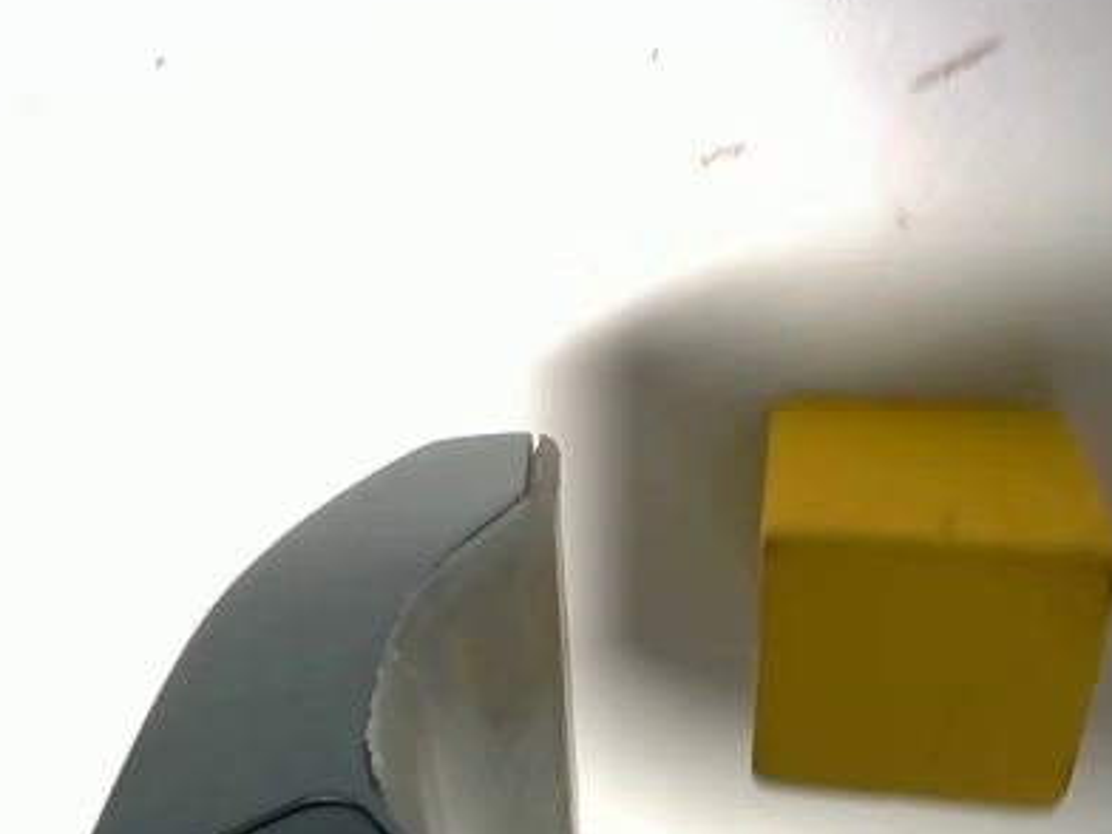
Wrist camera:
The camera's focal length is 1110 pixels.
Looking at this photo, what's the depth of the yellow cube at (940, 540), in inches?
4.9
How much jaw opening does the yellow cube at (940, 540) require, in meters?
0.039
